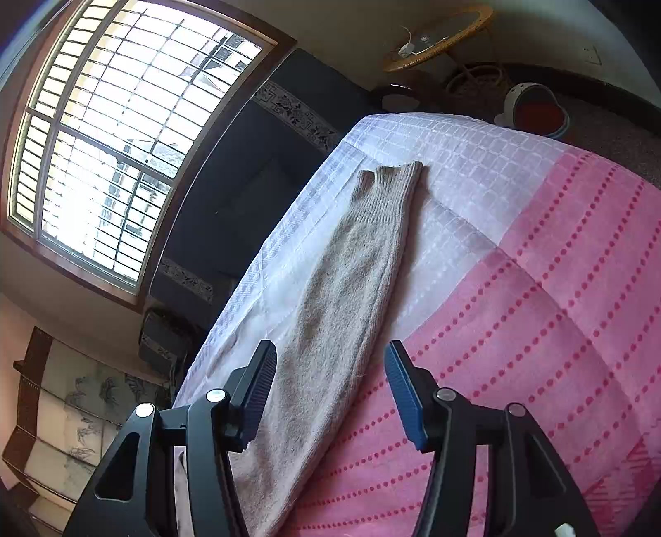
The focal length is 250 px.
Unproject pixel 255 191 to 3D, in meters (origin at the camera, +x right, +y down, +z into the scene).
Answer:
(-0.298, -0.360, 0.954)

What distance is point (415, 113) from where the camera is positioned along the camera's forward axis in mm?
242

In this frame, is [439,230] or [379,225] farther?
[379,225]

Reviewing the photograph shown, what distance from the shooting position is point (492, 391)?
3.85 inches

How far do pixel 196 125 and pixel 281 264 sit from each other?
136.0cm

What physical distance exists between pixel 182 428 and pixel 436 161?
0.24 meters

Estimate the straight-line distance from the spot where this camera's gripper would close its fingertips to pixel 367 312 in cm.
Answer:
6.2

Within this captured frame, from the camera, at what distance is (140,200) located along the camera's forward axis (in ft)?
4.21

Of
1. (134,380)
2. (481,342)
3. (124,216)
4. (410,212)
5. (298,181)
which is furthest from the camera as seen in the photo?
(134,380)

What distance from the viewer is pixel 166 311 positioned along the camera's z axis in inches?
59.08

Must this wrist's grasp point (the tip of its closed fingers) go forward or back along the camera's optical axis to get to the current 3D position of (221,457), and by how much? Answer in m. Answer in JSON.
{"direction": "back", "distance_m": 0.078}

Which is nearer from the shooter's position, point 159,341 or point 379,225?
point 379,225

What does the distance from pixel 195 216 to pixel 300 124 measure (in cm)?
63.5

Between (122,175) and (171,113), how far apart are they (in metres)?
0.53

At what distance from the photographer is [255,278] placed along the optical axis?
411mm

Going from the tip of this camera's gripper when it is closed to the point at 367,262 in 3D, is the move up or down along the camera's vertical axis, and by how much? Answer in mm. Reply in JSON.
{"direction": "up", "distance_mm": 51}

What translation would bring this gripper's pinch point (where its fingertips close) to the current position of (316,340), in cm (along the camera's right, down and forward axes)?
(-1.3, 1.6, 8.9)

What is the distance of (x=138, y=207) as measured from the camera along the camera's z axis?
51.27 inches

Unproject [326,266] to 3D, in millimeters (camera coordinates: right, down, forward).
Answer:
(-2, -14, 252)

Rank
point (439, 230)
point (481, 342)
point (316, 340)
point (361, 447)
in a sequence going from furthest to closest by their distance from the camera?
1. point (316, 340)
2. point (439, 230)
3. point (361, 447)
4. point (481, 342)

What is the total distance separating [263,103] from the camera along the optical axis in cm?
82.3

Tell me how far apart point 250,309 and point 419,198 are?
29.0cm

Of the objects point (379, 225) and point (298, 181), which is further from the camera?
point (298, 181)

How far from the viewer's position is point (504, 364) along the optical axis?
0.324 ft

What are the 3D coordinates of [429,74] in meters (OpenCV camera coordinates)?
(0.310, -0.639, 0.550)

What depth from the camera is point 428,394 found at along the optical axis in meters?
0.08

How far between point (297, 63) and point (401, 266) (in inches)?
40.87
